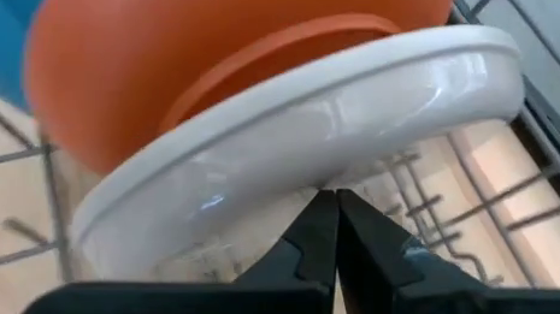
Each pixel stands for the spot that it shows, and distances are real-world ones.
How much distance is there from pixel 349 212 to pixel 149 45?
70 millimetres

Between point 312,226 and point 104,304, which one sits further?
point 312,226

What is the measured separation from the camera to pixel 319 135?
88mm

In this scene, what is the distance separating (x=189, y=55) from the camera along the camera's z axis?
4.35 inches

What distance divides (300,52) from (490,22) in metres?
1.737

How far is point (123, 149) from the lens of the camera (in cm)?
12.7

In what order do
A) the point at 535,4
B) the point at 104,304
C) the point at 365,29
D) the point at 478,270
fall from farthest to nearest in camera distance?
1. the point at 535,4
2. the point at 478,270
3. the point at 365,29
4. the point at 104,304

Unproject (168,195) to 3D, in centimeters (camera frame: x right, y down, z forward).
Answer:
(-2.6, 0.9, 9.3)

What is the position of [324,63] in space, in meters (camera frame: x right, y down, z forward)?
(0.010, -0.021, 0.087)

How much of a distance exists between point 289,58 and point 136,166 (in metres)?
0.051

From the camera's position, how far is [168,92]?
11.6 centimetres

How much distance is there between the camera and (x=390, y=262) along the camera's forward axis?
65mm

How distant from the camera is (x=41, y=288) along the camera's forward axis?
0.801 ft

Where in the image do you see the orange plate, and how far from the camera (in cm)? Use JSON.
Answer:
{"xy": [236, 13], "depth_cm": 10.7}

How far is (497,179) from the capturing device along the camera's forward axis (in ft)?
1.021

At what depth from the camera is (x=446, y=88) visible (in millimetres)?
93

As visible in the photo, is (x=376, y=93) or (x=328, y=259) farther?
(x=376, y=93)
